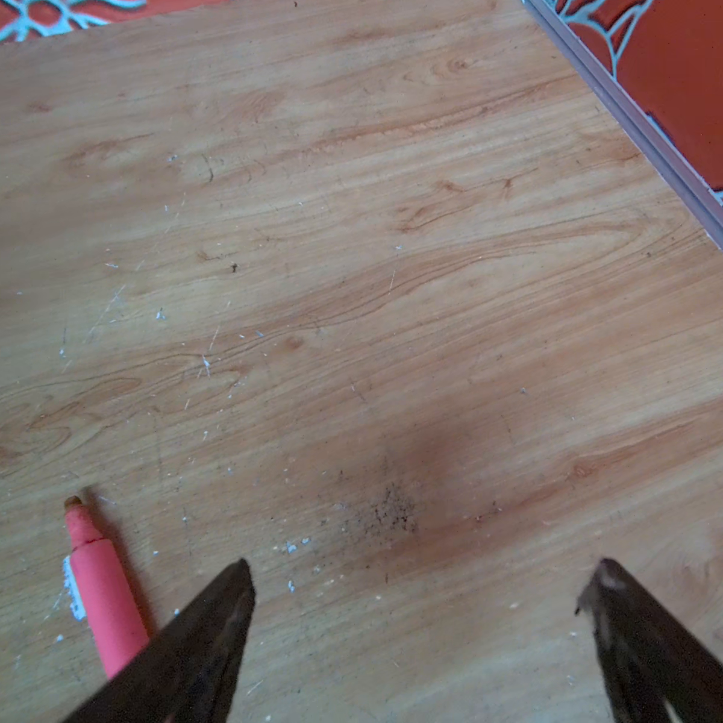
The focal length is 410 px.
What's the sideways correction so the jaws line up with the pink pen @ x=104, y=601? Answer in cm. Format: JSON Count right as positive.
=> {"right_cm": -12.5}
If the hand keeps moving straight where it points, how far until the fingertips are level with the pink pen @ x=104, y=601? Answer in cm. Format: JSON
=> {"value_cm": 4.2}
